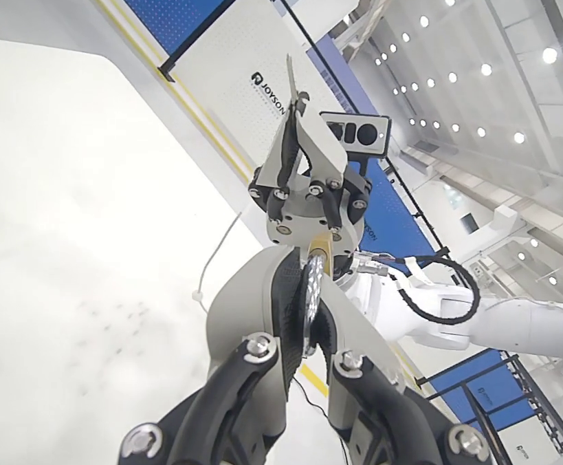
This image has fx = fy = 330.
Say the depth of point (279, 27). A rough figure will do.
Roughly 108 in

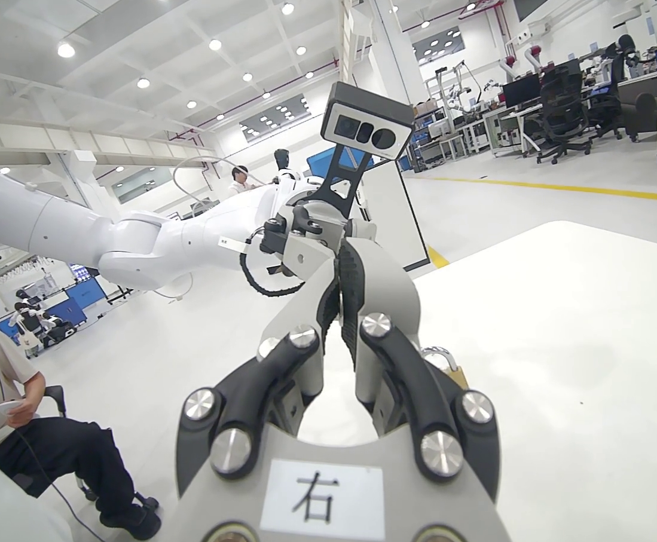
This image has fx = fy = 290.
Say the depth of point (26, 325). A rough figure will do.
Roughly 154 in

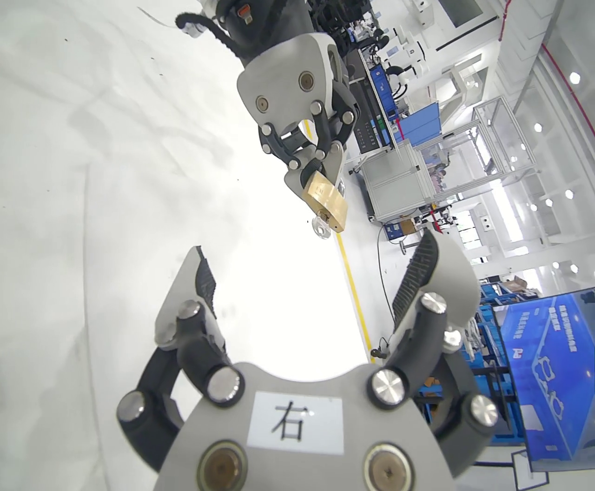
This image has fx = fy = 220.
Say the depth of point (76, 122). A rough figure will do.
Roughly 7 in

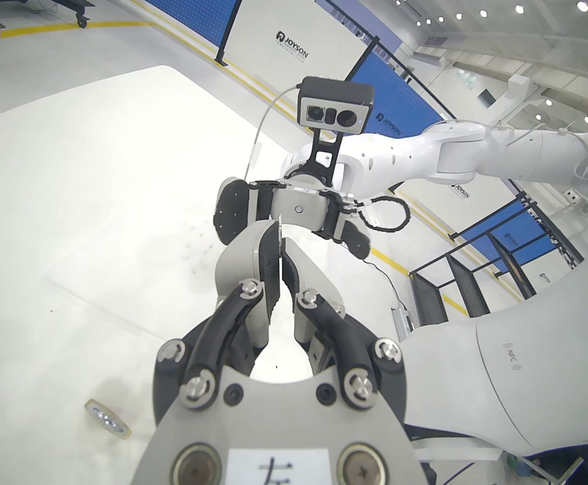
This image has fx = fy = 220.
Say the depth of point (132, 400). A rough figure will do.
Roughly 8 in

